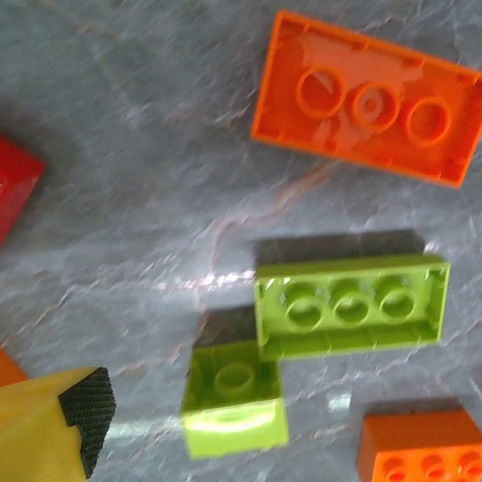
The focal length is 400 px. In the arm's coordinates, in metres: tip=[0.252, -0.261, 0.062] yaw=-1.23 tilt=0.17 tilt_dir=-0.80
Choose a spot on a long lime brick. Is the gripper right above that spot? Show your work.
Long lime brick: at (351, 306)
Spot straight below the gripper: (281, 299)
Error right in the picture ≈ 0.025 m
Error up in the picture ≈ -0.007 m
Picture right, in the arm's axes = (cos(yaw), sin(yaw)) = (cos(-1.23), sin(-1.23)) = (0.334, -0.942)
Picture up, in the arm's axes = (-sin(yaw), cos(yaw)) = (0.942, 0.334)
Move = error right × picture right + error up × picture up = 0.025 × (0.334, -0.942) + (-0.007) × (0.942, 0.334) = (0.002, -0.026) m
Goal = tip + move = (0.252, -0.261) + (0.002, -0.026) = (0.254, -0.287) m
Distance to move = √(0.002² + (-0.026)²) = 0.026 m
Lined up (within 0.02 m)? 0.026 ≥ 0.02, so no
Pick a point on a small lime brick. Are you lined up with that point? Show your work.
Small lime brick: at (231, 398)
Spot straight below the gripper: (281, 299)
Error right in the picture ≈ -0.018 m
Error up in the picture ≈ -0.023 m
Picture right, in the arm's axes = (cos(yaw), sin(yaw)) = (cos(-1.23), sin(-1.23)) = (0.334, -0.942)
Picture up, in the arm's axes = (-sin(yaw), cos(yaw)) = (0.942, 0.334)
Move = error right × picture right + error up × picture up = -0.018 × (0.334, -0.942) + (-0.023) × (0.942, 0.334) = (-0.028, 0.009) m
Goal = tip + move = (0.252, -0.261) + (-0.028, 0.009) = (0.224, -0.252) m
Distance to move = √((-0.028)² + 0.009²) = 0.029 m
Lined up (within 0.02 m)? 0.029 ≥ 0.02, so no
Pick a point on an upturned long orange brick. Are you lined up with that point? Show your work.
Upturned long orange brick: at (376, 96)
Spot straight below the gripper: (281, 299)
Error right in the picture ≈ 0.028 m
Error up in the picture ≈ 0.062 m
Picture right, in the arm's axes = (cos(yaw), sin(yaw)) = (cos(-1.23), sin(-1.23)) = (0.334, -0.942)
Picture up, in the arm's axes = (-sin(yaw), cos(yaw)) = (0.942, 0.334)
Move = error right × picture right + error up × picture up = 0.028 × (0.334, -0.942) + 0.062 × (0.942, 0.334) = (0.068, -0.006) m
Goal = tip + move = (0.252, -0.261) + (0.068, -0.006) = (0.320, -0.267) m
Distance to move = √(0.068² + (-0.006)²) = 0.068 m
Lined up (within 0.02 m)? 0.068 ≥ 0.02, so no
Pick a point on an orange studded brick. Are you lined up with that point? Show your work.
Orange studded brick: at (424, 452)
Spot straight below the gripper: (281, 299)
Error right in the picture ≈ 0.054 m
Error up in the picture ≈ -0.070 m
Picture right, in the arm's axes = (cos(yaw), sin(yaw)) = (cos(-1.23), sin(-1.23)) = (0.334, -0.942)
Picture up, in the arm's axes = (-sin(yaw), cos(yaw)) = (0.942, 0.334)
Move = error right × picture right + error up × picture up = 0.054 × (0.334, -0.942) + (-0.070) × (0.942, 0.334) = (-0.048, -0.074) m
Goal = tip + move = (0.252, -0.261) + (-0.048, -0.074) = (0.204, -0.335) m
Distance to move = √((-0.048)² + (-0.074)²) = 0.088 m
Lined up (within 0.02 m)? 0.088 ≥ 0.02, so no
